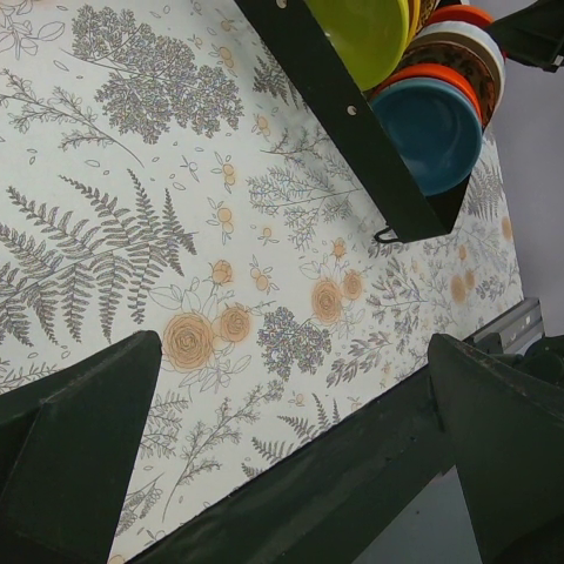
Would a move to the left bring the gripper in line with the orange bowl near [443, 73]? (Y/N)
N.
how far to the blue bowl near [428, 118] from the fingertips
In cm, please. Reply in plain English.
approx 35 cm
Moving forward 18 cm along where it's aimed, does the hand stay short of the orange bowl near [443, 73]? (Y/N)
Y.
